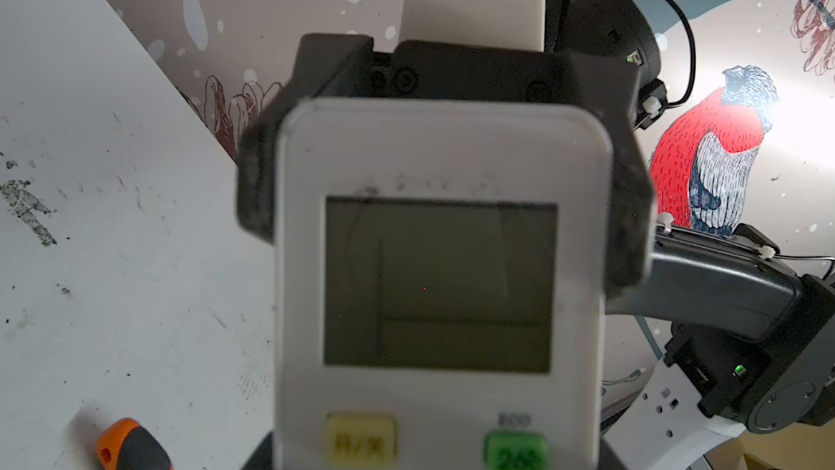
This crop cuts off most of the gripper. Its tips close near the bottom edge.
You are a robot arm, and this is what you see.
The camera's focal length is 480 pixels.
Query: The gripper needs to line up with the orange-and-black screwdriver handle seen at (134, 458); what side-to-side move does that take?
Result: left by 15.6 cm
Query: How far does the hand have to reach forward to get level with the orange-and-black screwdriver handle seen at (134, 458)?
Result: ~10.8 cm
